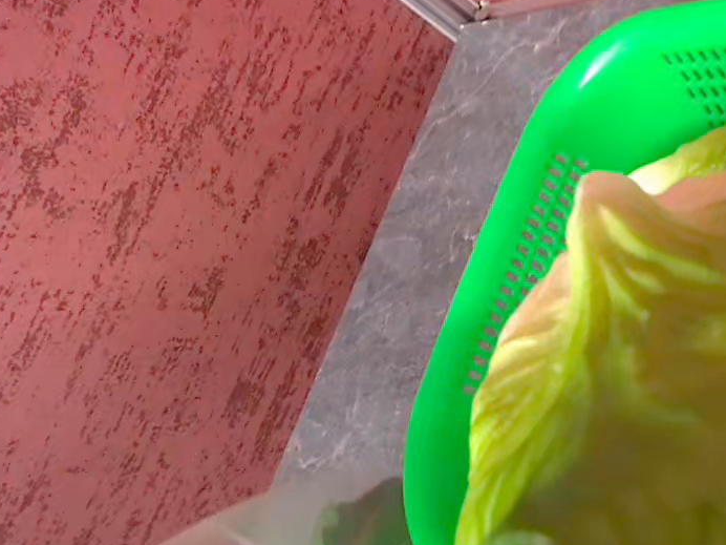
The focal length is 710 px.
Under 20cm from the camera, the point at (401, 328)? Nope
Estimate depth: the point at (123, 255). Use centimetres. Digits only. 64.5
Roughly how far is the point at (401, 328) from the point at (412, 0) in the actual scene, in centimetres? Digits only. 32.4
Distance from camera: which is greater, the point at (525, 165) or the point at (39, 430)? point at (39, 430)
